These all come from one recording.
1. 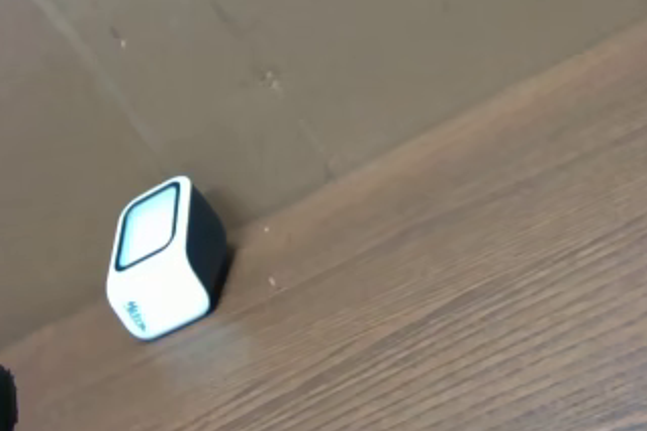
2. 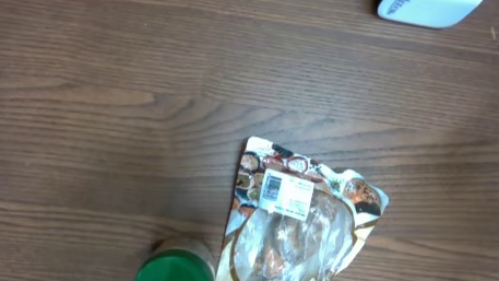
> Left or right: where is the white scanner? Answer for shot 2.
right
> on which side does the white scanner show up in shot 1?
left
